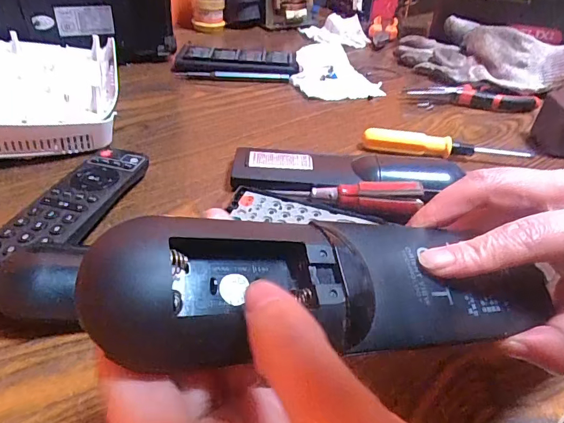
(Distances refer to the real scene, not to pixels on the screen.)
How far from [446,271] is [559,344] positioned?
0.194 feet

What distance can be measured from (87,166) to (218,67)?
261mm

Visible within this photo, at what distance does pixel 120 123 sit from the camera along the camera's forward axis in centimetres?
42.4

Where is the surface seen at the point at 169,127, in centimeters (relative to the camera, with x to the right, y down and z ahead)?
(-11.3, -8.5, 43.0)

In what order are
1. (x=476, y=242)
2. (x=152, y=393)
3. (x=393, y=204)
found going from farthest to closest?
(x=393, y=204) → (x=476, y=242) → (x=152, y=393)

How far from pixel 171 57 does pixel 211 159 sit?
0.24 metres

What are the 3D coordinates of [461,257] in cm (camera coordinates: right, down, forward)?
(7.0, 1.8, 16.8)

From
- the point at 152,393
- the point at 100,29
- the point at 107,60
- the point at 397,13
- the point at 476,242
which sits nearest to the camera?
the point at 152,393

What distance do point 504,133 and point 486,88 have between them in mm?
88

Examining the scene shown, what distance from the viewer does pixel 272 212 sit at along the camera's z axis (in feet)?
1.07

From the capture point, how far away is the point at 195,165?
0.38 meters

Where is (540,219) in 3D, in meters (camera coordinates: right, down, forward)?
(0.102, 0.003, 0.168)

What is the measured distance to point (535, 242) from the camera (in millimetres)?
164

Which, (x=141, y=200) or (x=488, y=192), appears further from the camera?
(x=141, y=200)

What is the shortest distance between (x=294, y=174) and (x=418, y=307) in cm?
21.1

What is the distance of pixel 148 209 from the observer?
0.33 m

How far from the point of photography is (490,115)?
503mm

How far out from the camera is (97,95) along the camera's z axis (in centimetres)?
37.2

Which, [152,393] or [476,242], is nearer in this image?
[152,393]

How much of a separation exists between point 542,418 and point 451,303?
109 mm

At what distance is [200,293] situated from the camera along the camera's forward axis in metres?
0.13

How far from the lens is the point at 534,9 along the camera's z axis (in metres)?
0.58

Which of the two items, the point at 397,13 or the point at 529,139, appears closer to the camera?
the point at 529,139
